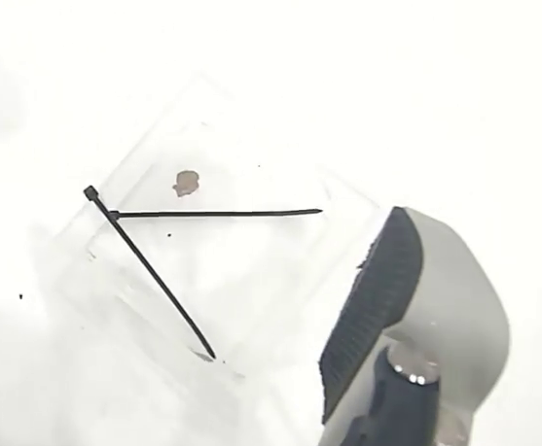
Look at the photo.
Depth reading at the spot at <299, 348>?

231 mm

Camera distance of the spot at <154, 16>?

236 mm

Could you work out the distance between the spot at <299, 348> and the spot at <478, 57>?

178 mm

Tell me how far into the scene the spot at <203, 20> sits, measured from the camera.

241 mm

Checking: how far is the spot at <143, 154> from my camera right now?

226 mm

